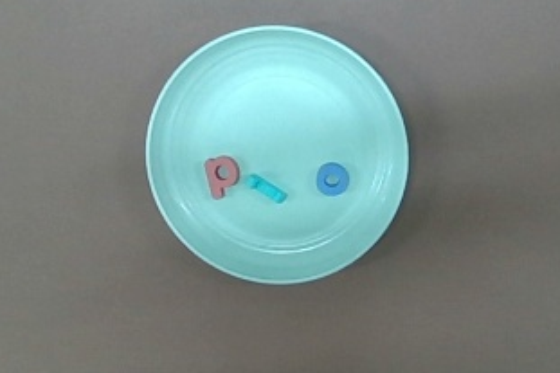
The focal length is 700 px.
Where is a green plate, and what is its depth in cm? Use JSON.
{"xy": [278, 98], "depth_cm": 53.5}
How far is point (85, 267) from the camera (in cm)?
57.8
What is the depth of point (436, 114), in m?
0.53
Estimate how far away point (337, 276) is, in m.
0.56
